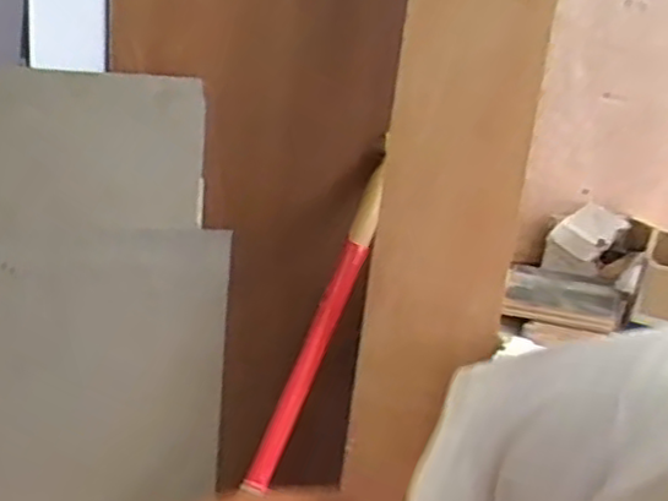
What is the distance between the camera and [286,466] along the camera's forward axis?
1.094 m

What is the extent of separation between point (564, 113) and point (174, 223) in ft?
1.732

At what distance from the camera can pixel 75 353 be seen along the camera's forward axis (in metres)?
1.019

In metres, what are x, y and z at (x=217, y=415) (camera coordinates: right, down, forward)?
(-0.160, 0.227, 1.086)

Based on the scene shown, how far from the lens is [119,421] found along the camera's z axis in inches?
41.90

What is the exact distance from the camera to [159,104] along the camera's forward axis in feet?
3.049

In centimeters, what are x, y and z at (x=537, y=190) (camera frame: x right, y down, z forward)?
(26.6, -8.0, 108.1)

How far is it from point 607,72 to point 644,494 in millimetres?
895

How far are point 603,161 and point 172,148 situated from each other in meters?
0.582

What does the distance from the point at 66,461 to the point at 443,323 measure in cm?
53.8

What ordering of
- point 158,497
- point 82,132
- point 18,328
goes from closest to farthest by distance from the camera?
point 82,132
point 18,328
point 158,497

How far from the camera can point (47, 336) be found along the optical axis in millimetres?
1000

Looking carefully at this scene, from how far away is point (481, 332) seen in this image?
96.4 centimetres

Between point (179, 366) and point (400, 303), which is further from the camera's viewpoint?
point (179, 366)

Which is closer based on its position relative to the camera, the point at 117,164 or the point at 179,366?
the point at 117,164

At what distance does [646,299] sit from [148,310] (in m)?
0.584

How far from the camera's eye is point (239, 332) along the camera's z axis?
105.5 centimetres

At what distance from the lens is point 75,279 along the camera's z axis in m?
0.980

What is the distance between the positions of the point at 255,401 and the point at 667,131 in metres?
0.662

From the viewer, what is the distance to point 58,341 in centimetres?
100.7

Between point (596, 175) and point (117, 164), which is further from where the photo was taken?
point (596, 175)

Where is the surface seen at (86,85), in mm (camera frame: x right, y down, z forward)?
(-283, -190, 884)

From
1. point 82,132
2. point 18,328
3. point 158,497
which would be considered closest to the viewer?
point 82,132
